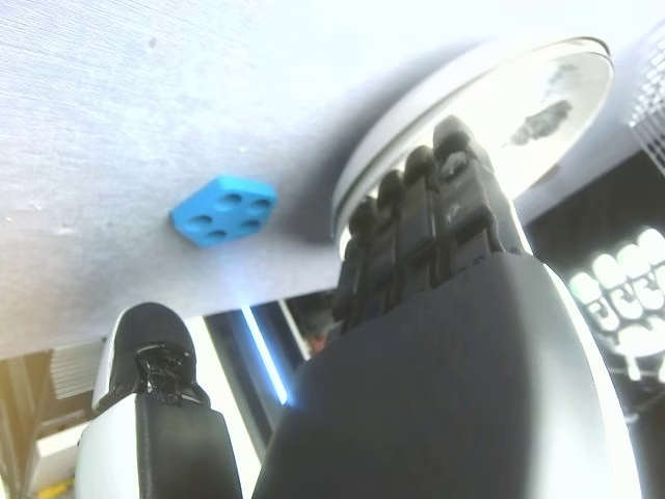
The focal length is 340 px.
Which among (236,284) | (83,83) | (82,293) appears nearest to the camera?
(83,83)

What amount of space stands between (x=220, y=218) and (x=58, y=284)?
87 millimetres

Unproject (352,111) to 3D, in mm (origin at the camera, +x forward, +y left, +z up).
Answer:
(163, 2, 73)

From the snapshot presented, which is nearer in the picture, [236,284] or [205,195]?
[205,195]

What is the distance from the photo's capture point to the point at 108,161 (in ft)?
0.402

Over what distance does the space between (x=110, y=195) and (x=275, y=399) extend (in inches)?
19.52

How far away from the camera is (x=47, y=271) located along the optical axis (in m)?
0.158

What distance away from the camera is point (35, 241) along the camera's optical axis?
0.453 ft

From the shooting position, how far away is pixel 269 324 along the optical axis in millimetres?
635

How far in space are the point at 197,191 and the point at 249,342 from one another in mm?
484

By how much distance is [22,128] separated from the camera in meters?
0.097

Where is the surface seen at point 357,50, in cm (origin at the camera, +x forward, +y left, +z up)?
(13.3, -0.1, 8.4)

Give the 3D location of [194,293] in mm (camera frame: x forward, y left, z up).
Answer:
(258, 121, -22)

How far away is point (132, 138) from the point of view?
0.120 m

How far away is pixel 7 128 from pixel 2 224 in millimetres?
47

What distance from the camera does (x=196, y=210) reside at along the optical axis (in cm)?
16.2

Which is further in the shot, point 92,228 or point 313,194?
point 313,194

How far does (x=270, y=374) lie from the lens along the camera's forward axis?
0.583 metres

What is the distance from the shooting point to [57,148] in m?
0.109

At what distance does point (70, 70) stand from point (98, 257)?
0.103 meters

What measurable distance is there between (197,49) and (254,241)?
14.0 cm

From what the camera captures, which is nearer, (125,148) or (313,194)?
(125,148)

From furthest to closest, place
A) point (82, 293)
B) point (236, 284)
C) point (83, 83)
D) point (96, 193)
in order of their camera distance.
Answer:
1. point (236, 284)
2. point (82, 293)
3. point (96, 193)
4. point (83, 83)
